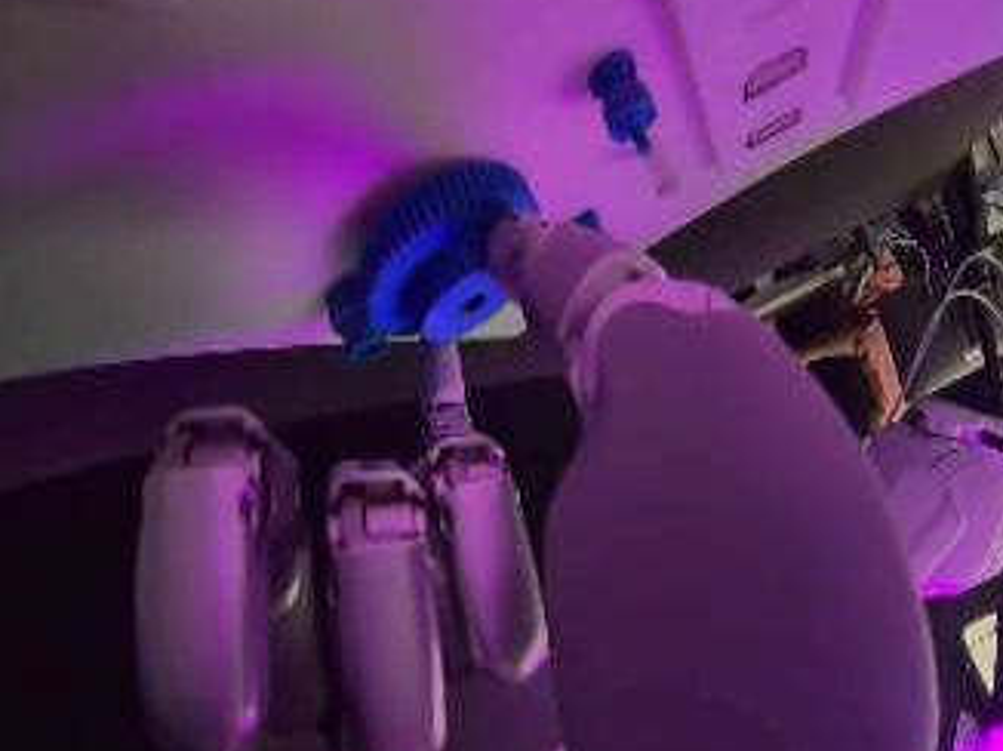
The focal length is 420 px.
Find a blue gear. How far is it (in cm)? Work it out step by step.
Position in the image: (423, 269)
Opposite edges: (351, 351), (521, 181)
Size in the image = sqrt((521 - 351)**2 + (351 - 181)**2) = 240 px
Physical size ~ 7.3 cm
Distance = focal length * physical size / size in the image = 420 * 7.3 / 240 = 12.8 cm
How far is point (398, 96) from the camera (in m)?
0.079
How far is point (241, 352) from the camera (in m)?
0.139
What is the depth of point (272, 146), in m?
0.071
